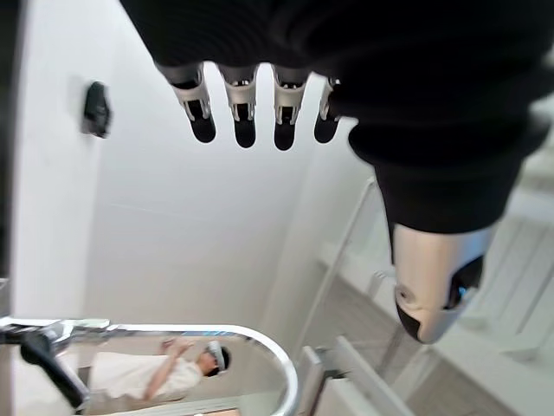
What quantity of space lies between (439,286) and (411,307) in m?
0.017

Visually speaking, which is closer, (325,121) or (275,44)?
(275,44)

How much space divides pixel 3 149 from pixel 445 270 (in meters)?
0.435

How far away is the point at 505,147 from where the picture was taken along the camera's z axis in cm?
6.5

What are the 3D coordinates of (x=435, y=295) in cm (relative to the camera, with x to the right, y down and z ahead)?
(4.9, 2.3, 8.7)

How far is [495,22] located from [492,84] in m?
0.016

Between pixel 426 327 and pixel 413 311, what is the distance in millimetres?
11

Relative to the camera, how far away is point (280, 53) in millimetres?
78

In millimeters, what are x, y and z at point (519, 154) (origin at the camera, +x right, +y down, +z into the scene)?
(58, -17, 66)

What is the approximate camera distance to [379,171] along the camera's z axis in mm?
68

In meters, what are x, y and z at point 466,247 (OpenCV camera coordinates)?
(0.049, 0.007, 0.072)

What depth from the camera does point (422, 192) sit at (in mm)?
66

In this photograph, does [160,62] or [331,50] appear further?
[160,62]

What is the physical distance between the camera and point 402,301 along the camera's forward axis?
0.097 metres

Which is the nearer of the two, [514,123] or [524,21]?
[524,21]

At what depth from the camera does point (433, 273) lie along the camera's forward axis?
0.081 m

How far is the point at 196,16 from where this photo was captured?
6.9cm

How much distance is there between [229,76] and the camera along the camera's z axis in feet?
0.411

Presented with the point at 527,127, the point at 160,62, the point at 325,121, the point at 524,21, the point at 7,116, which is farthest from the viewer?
the point at 7,116

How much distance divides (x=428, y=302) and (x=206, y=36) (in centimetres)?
10.5

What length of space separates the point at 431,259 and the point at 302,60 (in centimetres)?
6.4

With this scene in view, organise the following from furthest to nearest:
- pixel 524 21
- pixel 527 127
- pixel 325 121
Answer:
1. pixel 325 121
2. pixel 527 127
3. pixel 524 21

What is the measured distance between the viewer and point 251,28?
2.78 inches
